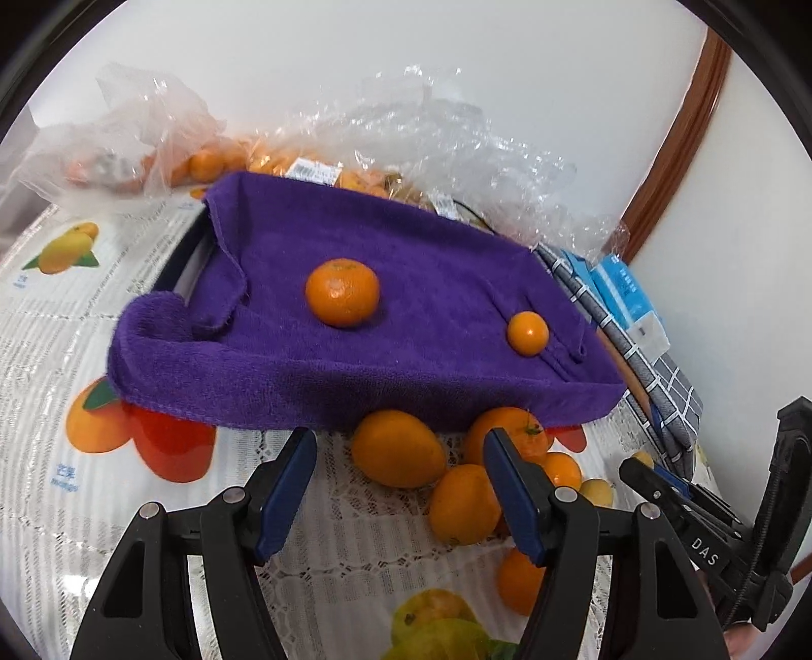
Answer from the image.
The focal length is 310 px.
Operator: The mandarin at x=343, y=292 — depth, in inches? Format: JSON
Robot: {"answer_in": 6.3}
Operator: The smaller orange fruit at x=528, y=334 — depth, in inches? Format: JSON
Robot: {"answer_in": 8.7}
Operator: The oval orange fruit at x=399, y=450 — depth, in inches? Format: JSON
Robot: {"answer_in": 4.6}
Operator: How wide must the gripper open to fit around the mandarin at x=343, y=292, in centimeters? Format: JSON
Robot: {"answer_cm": 4.2}
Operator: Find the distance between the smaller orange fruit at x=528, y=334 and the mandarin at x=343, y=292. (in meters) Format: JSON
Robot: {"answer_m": 0.140}
